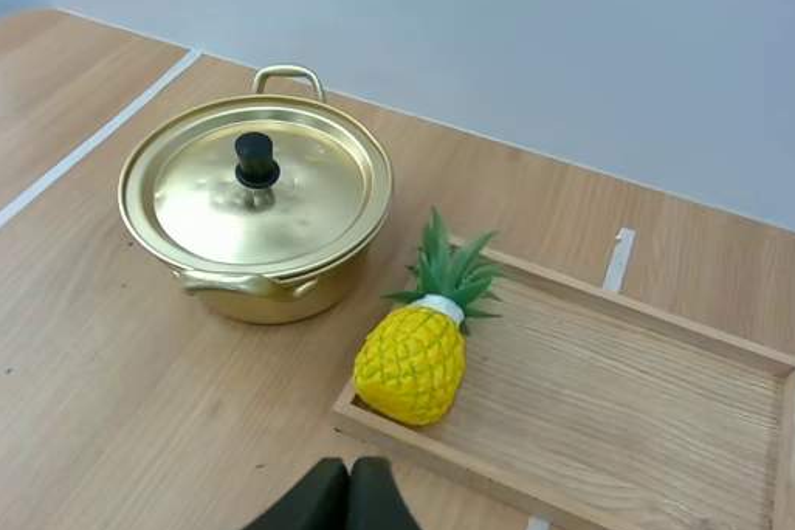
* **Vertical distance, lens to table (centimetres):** 34.0
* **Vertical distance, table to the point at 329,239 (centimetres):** 7.2
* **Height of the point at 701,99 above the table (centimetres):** 8.7
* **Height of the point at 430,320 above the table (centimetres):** 6.3
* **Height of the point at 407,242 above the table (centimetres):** 0.0
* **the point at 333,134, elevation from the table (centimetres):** 7.1
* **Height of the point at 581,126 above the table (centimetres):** 3.7
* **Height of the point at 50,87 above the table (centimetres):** 0.0
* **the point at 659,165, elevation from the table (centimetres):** 2.2
